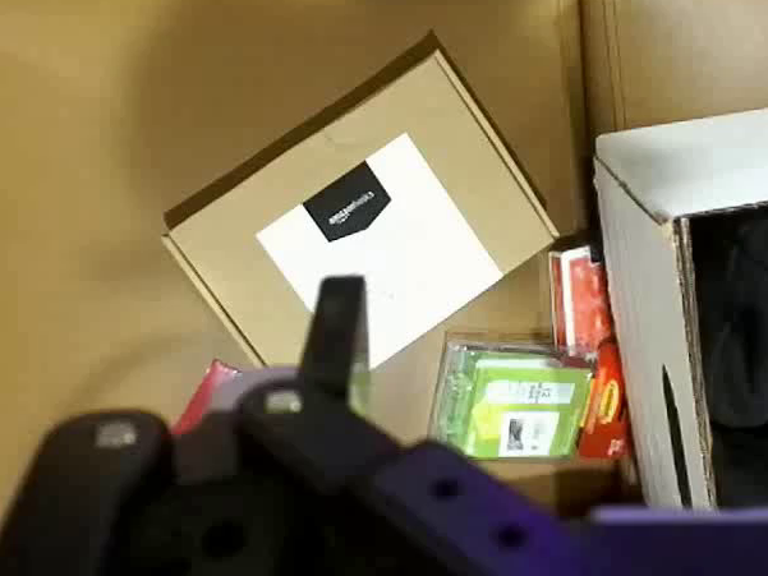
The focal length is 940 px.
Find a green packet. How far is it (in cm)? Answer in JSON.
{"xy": [513, 390], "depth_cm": 70.2}
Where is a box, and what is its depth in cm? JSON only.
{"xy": [387, 196], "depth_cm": 66.2}
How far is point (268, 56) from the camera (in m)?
0.68
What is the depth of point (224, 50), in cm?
67.3
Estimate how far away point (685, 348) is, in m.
0.48
